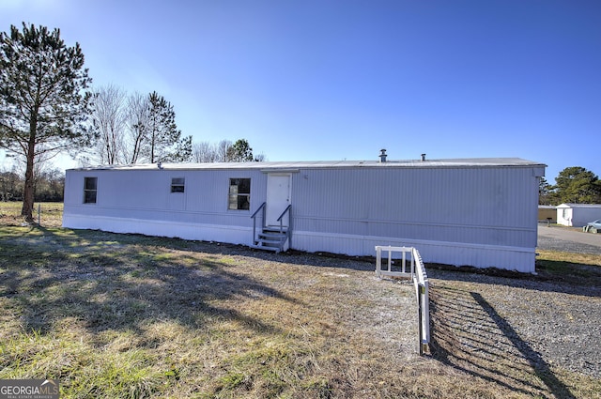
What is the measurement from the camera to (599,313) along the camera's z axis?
4422mm

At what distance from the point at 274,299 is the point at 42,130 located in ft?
49.5

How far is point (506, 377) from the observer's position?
256cm

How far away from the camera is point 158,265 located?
6488mm

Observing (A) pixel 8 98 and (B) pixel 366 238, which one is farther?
(A) pixel 8 98

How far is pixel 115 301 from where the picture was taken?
13.4 ft

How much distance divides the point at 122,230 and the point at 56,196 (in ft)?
90.1

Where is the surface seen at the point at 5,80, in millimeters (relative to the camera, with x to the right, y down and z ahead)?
(-12211, -4931, 12016)

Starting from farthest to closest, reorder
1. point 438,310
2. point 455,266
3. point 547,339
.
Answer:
1. point 455,266
2. point 438,310
3. point 547,339

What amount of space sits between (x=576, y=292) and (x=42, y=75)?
1925cm

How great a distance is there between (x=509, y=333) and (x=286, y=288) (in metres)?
3.21

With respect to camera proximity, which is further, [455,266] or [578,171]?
[578,171]

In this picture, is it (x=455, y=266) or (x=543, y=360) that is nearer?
(x=543, y=360)

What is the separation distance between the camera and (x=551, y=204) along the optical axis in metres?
40.4

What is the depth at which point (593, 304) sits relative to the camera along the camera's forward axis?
482cm

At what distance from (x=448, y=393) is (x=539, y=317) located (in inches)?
113

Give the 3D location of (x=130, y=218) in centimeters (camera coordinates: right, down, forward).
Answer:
(-675, 74, 1152)

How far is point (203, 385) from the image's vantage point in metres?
2.31

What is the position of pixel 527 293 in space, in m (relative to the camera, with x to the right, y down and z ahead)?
(4.17, 1.73, 5.34)

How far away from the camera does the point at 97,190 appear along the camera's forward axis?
40.0ft

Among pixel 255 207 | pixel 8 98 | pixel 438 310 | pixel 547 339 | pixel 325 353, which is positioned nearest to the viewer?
pixel 325 353

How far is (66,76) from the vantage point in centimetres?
1312

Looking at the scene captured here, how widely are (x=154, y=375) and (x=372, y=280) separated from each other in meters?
4.47
